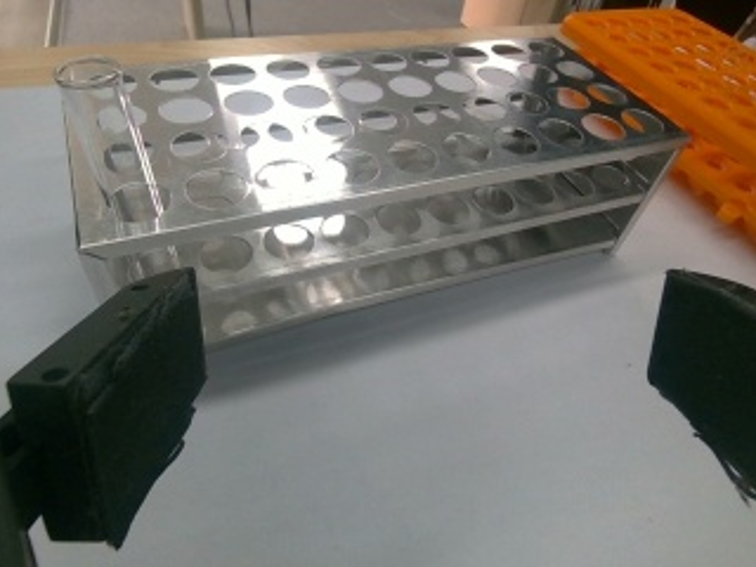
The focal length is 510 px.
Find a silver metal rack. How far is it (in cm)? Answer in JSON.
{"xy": [379, 176], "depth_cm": 17.8}
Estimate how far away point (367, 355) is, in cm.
21.6
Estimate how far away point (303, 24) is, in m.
1.955
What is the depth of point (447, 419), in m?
0.201
